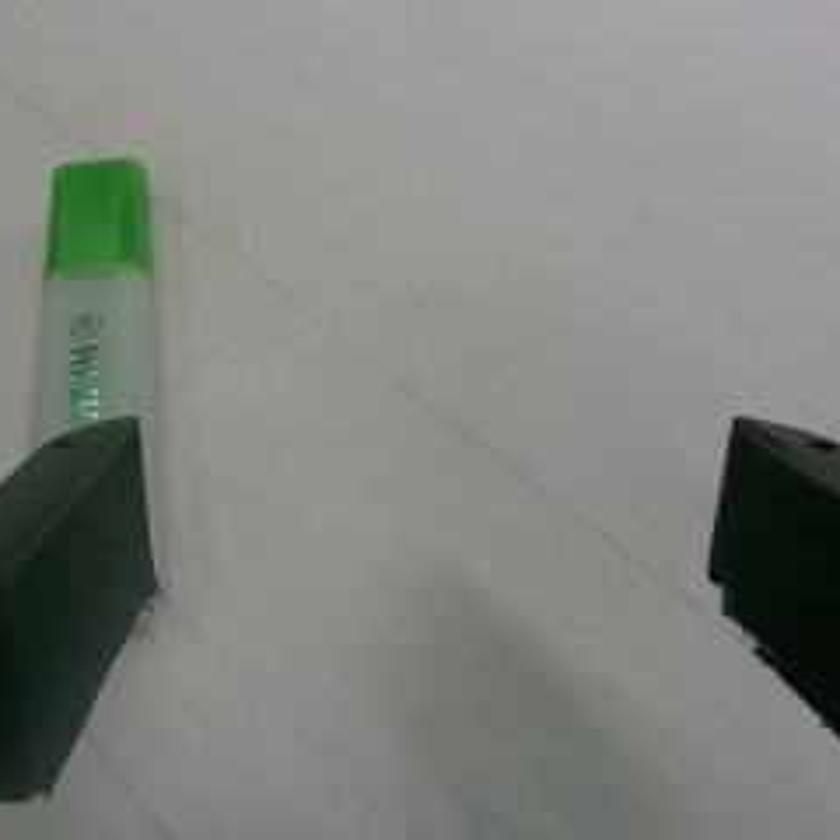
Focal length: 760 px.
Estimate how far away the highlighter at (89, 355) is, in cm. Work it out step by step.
Actual size ≈ 2.4 cm
Endpoints: (40, 355), (155, 355)
Size in the image = 155 − 40 = 115 px
Distance from the camera = focal length × actual size ÷ size in the image = 760 × 2.4 ÷ 115 = 15.9 cm
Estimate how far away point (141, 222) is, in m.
0.185
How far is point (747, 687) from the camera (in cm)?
13.9
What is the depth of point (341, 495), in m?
0.159
